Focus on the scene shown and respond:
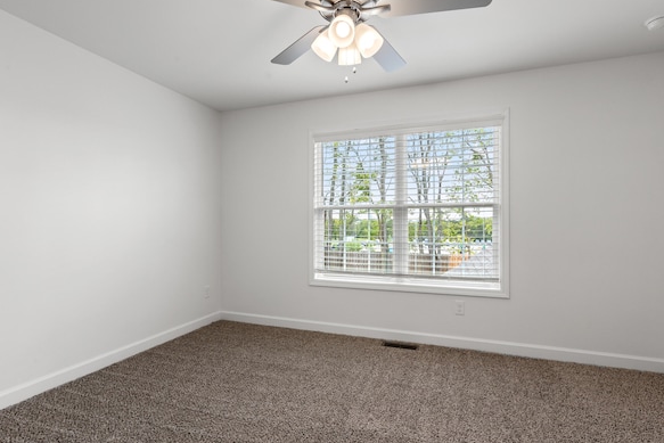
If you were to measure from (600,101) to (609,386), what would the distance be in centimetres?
214

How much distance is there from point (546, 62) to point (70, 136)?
3692 millimetres

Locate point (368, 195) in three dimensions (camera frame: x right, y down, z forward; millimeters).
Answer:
(375, -266, 3663)

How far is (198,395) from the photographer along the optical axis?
7.77ft

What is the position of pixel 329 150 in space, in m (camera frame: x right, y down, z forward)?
(-0.02, -0.75, 3.82)

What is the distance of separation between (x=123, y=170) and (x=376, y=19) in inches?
92.7

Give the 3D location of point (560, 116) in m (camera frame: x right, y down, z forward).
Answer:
(1.89, -0.86, 2.94)

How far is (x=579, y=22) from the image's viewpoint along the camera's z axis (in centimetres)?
230

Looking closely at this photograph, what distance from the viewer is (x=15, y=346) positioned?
2.31m

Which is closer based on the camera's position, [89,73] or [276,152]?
[89,73]

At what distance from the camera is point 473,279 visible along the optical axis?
3.28 meters

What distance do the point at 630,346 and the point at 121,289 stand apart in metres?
4.15

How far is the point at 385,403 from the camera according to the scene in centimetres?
227

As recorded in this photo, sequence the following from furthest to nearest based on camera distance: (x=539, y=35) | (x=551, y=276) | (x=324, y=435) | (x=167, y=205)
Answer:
(x=167, y=205), (x=551, y=276), (x=539, y=35), (x=324, y=435)

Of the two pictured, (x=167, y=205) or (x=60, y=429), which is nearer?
(x=60, y=429)

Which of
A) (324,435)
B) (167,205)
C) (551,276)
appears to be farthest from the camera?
(167,205)

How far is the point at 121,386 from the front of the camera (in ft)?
8.24

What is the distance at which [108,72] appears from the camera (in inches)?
115

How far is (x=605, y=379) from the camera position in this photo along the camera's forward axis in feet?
8.41

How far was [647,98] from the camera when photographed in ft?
8.88

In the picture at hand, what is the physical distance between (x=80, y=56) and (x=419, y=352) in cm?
358

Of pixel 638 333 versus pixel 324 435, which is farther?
pixel 638 333

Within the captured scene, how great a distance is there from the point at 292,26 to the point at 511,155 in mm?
2082
